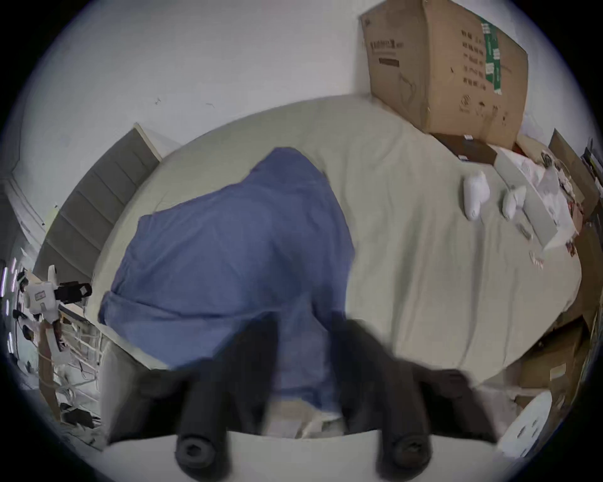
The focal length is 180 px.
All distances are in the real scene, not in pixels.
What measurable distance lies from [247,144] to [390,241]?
56.2cm

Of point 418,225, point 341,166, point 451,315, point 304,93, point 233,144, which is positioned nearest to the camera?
point 451,315

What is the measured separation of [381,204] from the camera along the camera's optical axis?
0.28 meters

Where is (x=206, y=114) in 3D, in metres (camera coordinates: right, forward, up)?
(-0.577, 0.809, 0.774)

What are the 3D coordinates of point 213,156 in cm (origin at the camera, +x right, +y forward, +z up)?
(-33.7, 58.1, 32.4)

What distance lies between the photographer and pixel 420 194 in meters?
0.28

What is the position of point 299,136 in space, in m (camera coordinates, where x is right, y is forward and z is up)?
(-0.007, 0.494, 0.326)

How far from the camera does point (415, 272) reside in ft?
0.69

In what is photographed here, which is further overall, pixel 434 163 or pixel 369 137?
pixel 369 137

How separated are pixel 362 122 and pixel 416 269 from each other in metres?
0.51

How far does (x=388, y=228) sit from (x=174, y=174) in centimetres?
82.9

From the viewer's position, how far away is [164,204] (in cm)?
49.1

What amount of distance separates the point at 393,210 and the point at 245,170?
0.38 meters

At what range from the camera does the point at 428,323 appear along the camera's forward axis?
0.559 ft

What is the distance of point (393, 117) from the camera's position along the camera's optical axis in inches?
19.04

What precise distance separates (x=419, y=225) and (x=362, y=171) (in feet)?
0.54

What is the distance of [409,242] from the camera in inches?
9.27

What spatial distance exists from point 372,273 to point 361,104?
759mm

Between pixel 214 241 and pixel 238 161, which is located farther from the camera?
pixel 238 161

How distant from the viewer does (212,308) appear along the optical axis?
223mm

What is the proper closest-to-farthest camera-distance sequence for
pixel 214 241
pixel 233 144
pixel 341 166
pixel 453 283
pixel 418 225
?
pixel 453 283 → pixel 418 225 → pixel 214 241 → pixel 341 166 → pixel 233 144

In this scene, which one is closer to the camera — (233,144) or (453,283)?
(453,283)

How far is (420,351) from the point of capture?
0.508 feet
